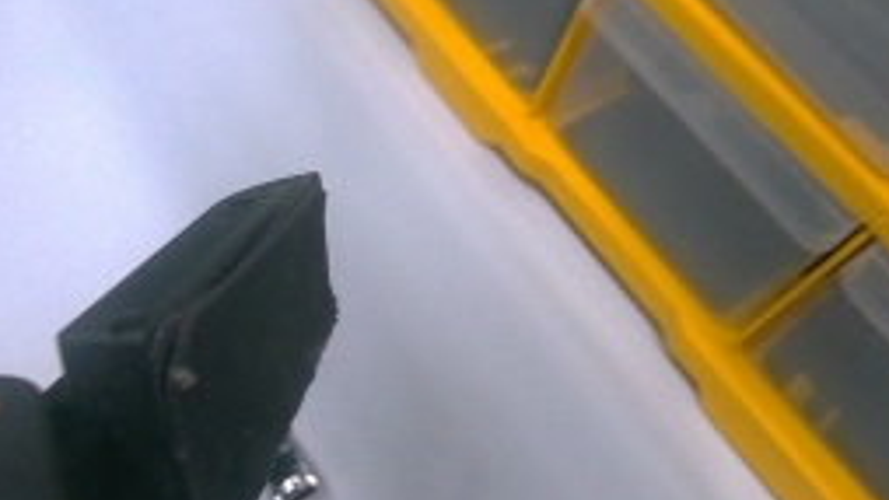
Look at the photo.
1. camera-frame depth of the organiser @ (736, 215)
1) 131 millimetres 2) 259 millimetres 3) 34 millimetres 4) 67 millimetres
2
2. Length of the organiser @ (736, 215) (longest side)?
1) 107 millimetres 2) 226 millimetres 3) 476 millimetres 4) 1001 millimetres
1
